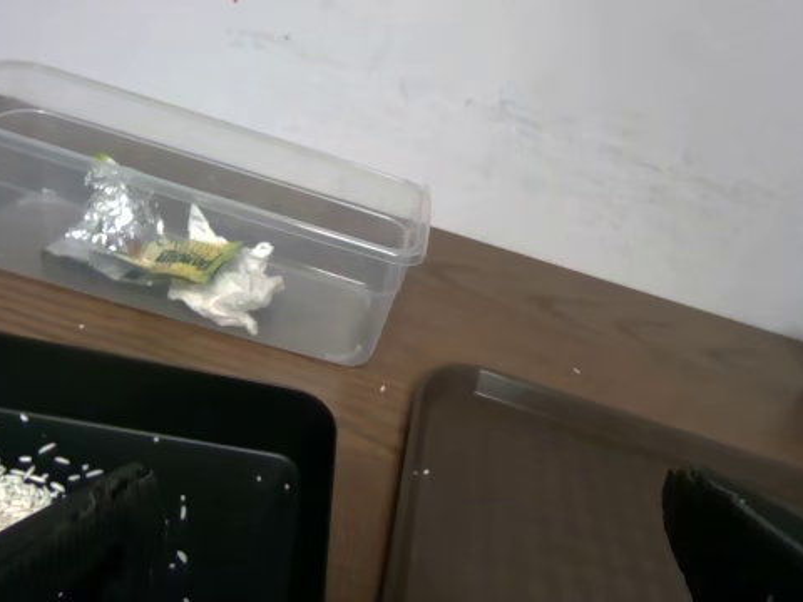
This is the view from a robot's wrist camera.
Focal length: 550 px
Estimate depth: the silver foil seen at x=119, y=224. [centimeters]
32.1
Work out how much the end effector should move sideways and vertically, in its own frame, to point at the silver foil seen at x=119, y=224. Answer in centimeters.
left 17.4, down 2.8
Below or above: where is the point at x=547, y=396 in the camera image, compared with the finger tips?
above
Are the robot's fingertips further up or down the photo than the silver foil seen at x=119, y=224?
down
